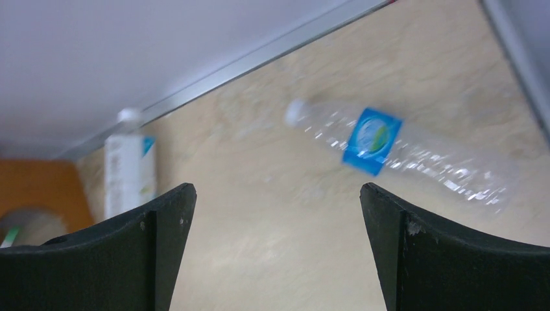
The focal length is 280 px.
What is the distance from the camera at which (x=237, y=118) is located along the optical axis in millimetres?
376

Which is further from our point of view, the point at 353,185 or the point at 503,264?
the point at 353,185

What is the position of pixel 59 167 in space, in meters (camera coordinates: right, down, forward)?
(-0.358, 0.013, 0.449)

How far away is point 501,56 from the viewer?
28.0 centimetres

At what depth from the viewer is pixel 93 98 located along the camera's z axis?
0.36 m

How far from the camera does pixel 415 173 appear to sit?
0.991 ft

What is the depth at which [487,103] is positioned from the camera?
282 millimetres

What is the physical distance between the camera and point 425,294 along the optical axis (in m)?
0.09

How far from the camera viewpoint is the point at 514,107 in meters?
0.28

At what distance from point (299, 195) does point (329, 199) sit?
0.04 metres

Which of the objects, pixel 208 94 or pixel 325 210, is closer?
pixel 325 210

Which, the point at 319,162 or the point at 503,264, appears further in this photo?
the point at 319,162

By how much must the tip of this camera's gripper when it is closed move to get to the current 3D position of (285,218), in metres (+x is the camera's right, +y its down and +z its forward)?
(0.008, 0.057, 0.200)

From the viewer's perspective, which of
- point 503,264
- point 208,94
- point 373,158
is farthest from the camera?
point 208,94

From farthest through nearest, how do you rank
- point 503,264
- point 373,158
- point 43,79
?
1. point 43,79
2. point 373,158
3. point 503,264

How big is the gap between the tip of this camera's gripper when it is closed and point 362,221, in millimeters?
202

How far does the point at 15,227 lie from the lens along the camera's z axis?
496 mm

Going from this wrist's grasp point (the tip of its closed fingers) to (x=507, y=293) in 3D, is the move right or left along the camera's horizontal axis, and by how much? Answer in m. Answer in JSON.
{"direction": "right", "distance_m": 0.048}

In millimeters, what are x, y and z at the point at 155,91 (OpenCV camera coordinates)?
(-177, -96, 397)

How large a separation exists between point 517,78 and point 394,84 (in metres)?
0.11

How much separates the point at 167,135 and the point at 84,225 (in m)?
0.20

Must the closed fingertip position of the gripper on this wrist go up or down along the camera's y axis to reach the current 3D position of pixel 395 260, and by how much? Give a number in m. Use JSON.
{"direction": "down", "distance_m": 0.023}

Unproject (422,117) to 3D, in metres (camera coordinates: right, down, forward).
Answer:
(0.154, -0.045, 0.302)

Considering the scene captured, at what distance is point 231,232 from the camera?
1.226ft

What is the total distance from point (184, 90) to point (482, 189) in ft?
1.28

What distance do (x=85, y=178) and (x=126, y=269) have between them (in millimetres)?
477

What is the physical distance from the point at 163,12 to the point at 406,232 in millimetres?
284
